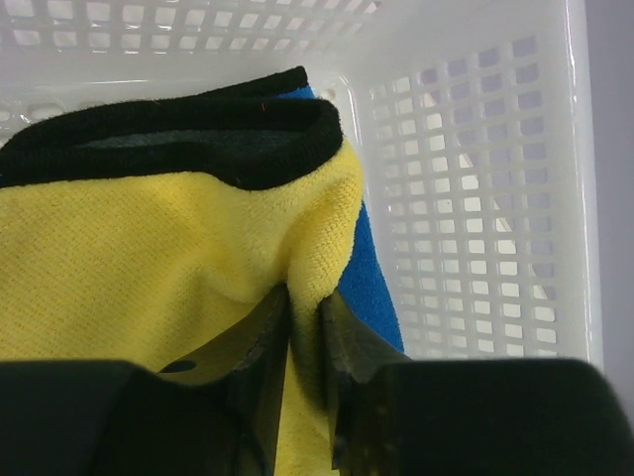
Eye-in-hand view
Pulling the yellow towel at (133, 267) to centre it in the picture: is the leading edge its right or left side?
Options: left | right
right
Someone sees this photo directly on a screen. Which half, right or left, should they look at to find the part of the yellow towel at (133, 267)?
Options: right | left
left
